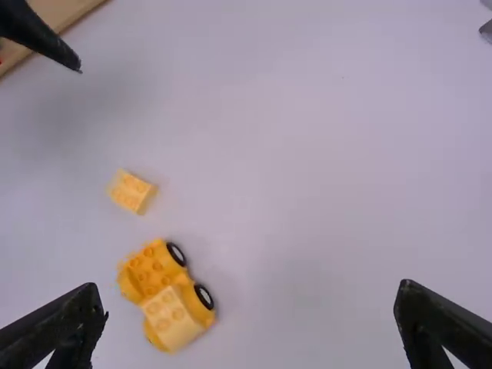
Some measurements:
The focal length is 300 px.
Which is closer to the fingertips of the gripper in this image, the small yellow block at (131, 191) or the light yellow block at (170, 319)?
The light yellow block
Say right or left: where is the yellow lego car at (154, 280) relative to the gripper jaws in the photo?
Left
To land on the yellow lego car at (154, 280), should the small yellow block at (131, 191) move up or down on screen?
Down
